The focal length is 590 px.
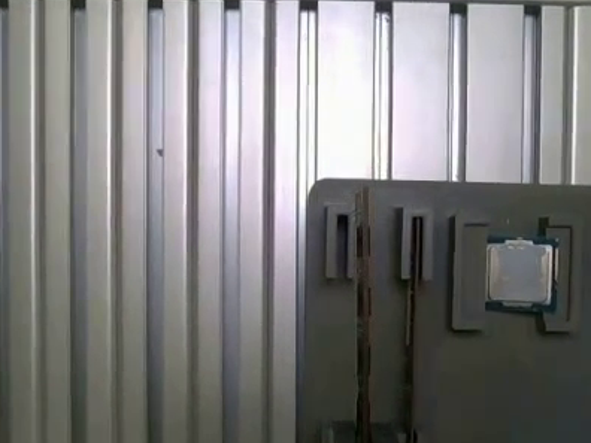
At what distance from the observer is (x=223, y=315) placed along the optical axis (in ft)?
1.002

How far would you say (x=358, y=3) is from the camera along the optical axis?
31.1 cm

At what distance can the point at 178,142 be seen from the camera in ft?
1.017

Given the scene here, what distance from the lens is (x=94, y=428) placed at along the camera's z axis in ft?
0.997

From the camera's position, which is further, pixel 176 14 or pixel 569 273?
pixel 176 14

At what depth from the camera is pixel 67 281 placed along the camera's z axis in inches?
12.09

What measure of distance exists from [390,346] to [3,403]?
204 mm

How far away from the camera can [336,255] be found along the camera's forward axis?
0.295m

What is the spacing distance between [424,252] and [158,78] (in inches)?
6.44

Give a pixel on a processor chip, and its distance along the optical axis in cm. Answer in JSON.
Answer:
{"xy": [523, 272], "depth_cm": 28.7}

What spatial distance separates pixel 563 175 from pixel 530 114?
1.43 inches

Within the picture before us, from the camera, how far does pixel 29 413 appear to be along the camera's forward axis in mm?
305

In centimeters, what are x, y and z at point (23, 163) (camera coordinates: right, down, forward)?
(-14.0, -3.0, 31.1)

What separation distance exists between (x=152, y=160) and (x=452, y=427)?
20.7 centimetres

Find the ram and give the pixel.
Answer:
(363, 327)

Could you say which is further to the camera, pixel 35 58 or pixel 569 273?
pixel 35 58

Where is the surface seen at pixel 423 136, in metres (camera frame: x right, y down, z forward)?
(0.066, -0.044, 0.306)

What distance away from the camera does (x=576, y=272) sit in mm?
285
